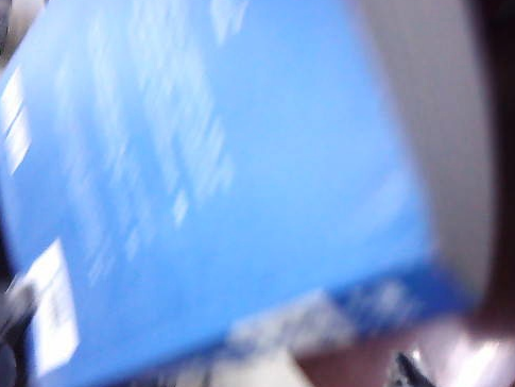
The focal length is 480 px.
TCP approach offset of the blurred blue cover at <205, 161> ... 7.6cm
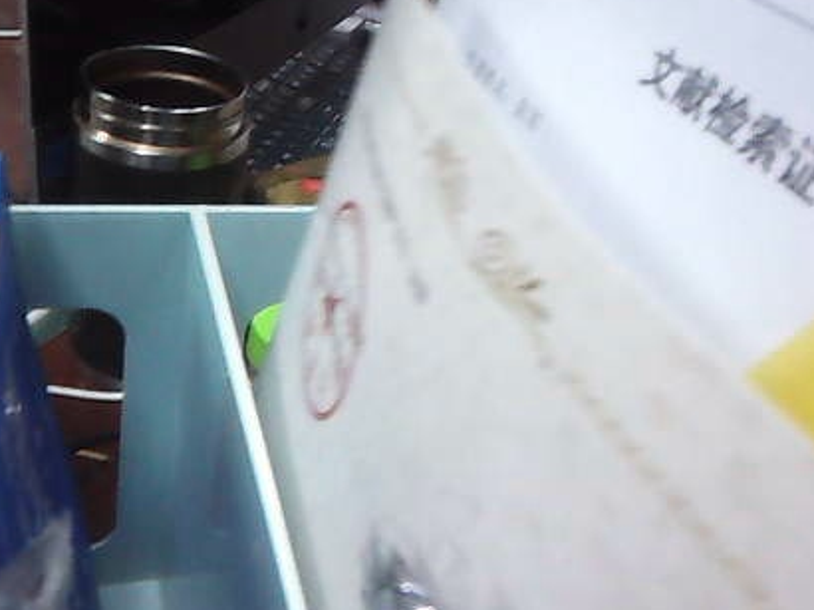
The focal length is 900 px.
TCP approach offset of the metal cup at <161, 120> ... 29.1cm
